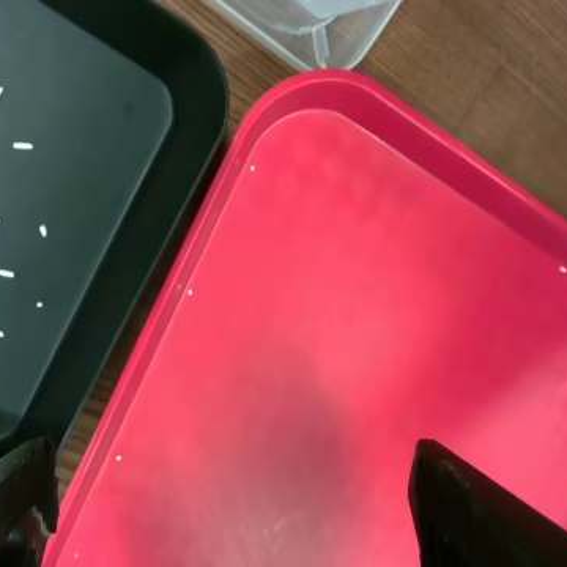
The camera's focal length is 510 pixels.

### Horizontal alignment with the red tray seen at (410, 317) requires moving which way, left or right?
right

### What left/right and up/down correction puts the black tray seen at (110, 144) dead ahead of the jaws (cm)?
4.8 to the left, 3.4 up

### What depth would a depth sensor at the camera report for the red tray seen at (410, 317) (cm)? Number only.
26.8

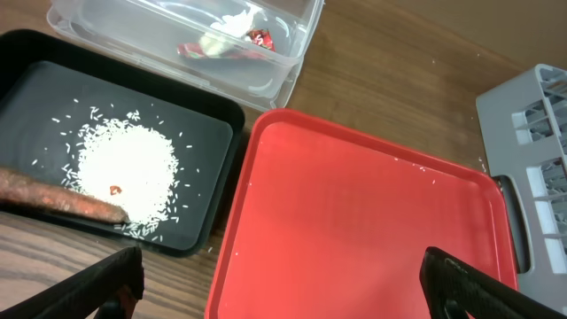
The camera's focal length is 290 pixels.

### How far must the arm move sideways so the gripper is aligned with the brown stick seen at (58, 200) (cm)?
21.7 to the left

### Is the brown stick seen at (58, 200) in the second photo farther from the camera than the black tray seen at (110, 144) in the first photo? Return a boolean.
True

